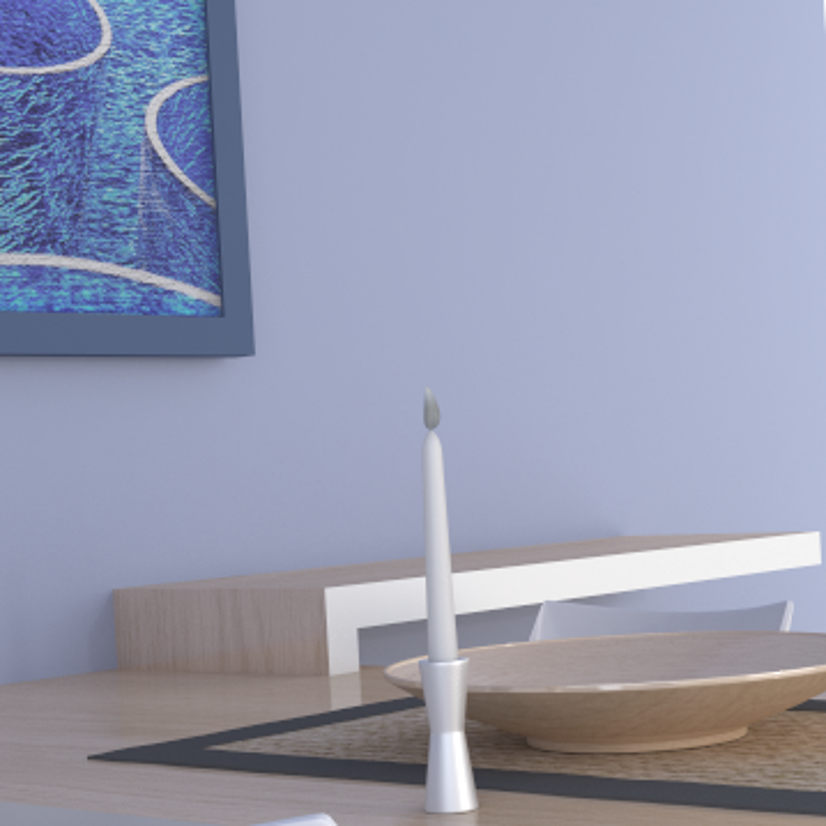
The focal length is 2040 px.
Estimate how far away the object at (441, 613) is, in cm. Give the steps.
Endpoints: (435, 399), (451, 814)
Physical span ≈ 33.9 cm
Span in the image = √((451 − 435)² + (814 − 399)²) = 415 px
Distance = focal length × physical span ÷ span in the image = 2040 × 33.9 ÷ 415 = 166.6 cm
